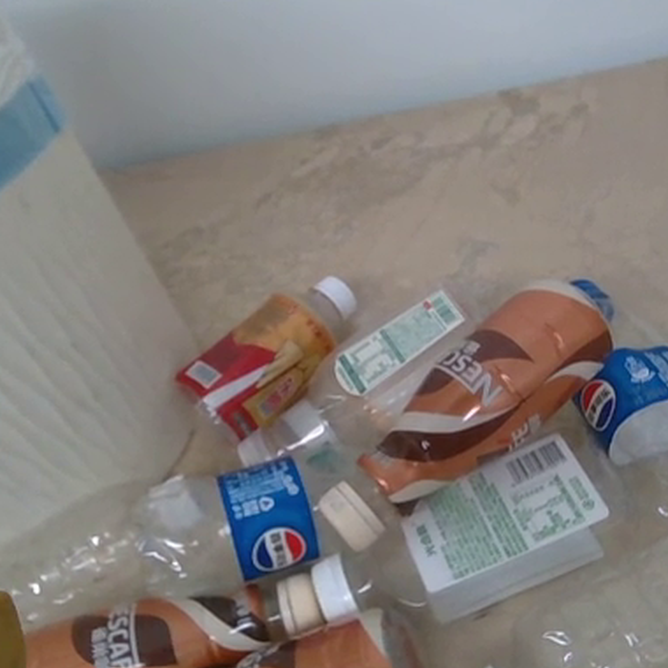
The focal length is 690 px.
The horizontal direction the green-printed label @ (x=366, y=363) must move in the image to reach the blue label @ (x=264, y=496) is left.
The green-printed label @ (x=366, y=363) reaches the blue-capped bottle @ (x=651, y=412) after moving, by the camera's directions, 5.5 inches to the right, 1.0 inches down and 1.9 inches back.
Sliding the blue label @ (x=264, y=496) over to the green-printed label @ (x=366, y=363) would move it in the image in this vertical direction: up.
